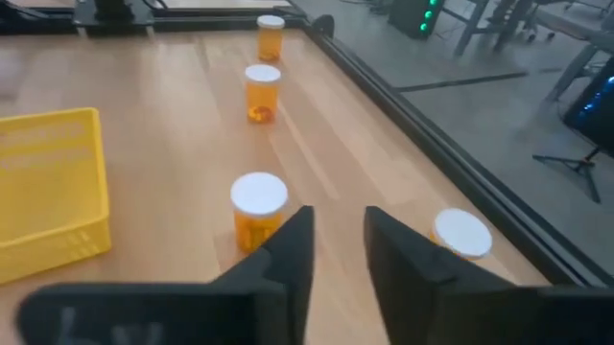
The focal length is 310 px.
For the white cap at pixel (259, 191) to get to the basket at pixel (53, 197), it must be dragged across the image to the left.
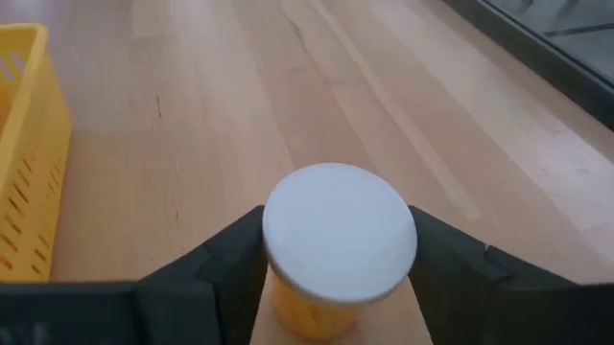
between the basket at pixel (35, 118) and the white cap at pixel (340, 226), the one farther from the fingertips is the basket.
